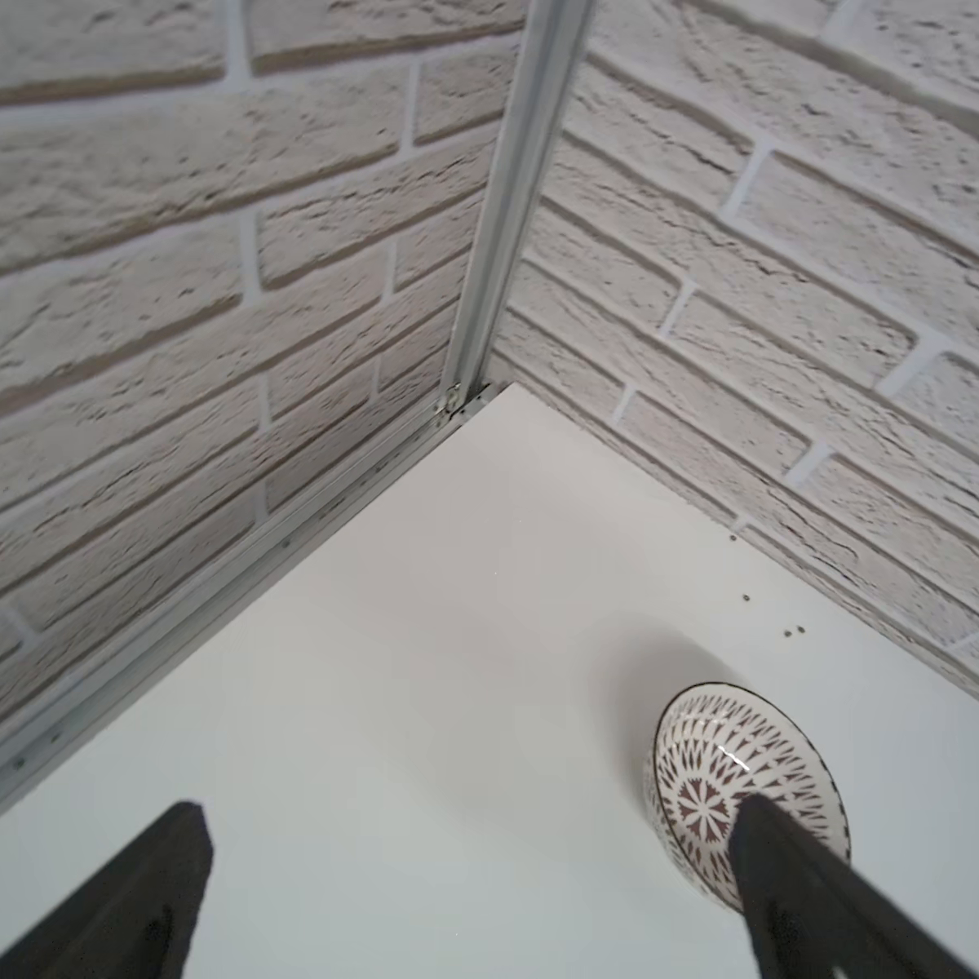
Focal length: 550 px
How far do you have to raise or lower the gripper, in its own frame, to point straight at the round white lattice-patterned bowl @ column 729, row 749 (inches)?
8.0 inches down

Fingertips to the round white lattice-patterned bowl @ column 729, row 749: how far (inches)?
12.5 inches

